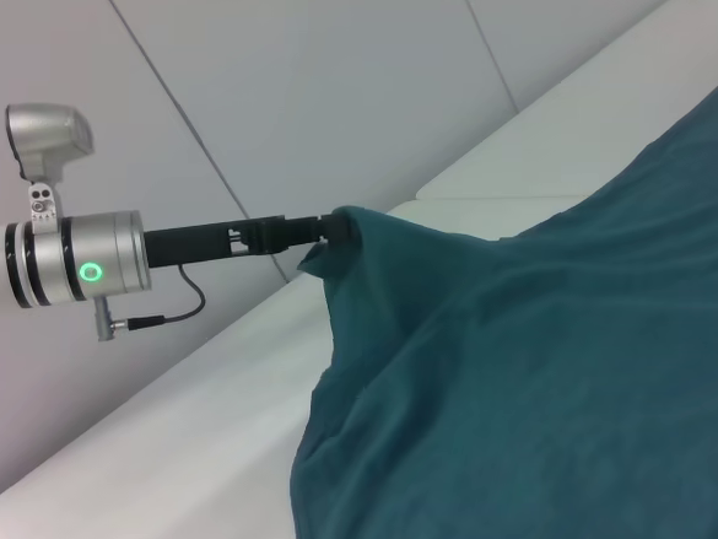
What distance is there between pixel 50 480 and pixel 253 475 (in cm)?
29.5

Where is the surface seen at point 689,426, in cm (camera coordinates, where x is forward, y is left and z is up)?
(33.3, -14.7, -7.0)

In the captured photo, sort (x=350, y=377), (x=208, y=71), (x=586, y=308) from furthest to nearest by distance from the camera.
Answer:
(x=208, y=71)
(x=350, y=377)
(x=586, y=308)

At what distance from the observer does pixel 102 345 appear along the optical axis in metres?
0.809

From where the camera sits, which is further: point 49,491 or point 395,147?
point 395,147

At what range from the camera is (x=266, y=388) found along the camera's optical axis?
62.6cm

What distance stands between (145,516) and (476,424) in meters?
0.272

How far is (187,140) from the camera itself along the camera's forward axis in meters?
0.820

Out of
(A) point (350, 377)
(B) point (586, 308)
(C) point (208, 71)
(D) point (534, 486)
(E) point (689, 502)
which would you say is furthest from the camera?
(C) point (208, 71)

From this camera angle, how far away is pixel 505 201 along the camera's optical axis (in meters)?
0.711

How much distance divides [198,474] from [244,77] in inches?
18.16

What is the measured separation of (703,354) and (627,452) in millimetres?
72

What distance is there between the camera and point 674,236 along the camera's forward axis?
0.485m

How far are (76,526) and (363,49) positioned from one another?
0.599 metres

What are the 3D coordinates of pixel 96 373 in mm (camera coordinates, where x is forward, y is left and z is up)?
(810, 282, -112)

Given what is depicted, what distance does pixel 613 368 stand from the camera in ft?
1.298

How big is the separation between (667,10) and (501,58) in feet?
0.818

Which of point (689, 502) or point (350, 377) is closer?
point (689, 502)

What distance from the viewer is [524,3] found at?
98.1 centimetres

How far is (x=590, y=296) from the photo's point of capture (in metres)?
0.466

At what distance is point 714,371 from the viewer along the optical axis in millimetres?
356

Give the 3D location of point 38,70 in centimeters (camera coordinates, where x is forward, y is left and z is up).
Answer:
(75.0, 31.8, 19.8)

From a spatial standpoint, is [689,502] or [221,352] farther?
[221,352]
